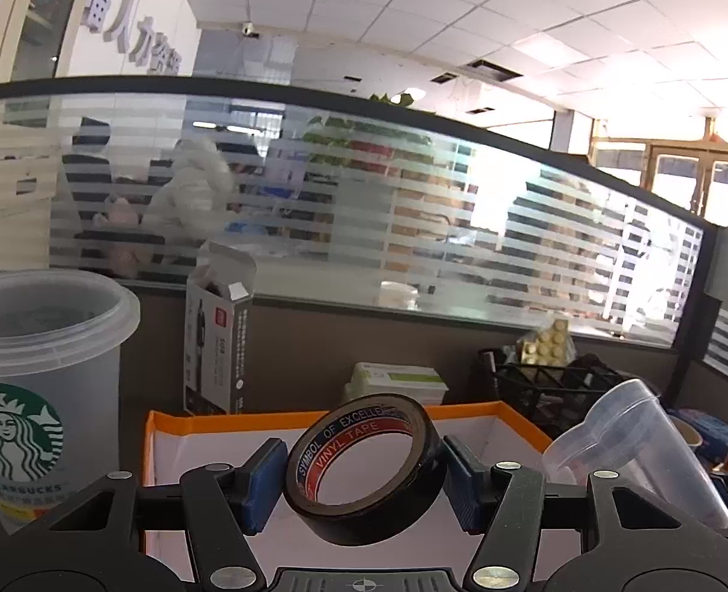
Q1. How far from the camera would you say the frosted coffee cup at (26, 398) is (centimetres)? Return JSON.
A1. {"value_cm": 18.6}

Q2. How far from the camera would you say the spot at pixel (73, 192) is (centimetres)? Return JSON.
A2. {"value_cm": 39.4}

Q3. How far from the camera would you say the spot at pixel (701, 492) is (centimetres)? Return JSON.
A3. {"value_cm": 13.0}

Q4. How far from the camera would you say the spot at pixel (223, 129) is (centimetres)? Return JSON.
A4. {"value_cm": 41.1}

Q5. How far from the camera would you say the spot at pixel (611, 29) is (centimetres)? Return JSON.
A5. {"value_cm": 258.2}

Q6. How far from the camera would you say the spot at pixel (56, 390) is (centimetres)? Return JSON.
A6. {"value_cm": 20.0}

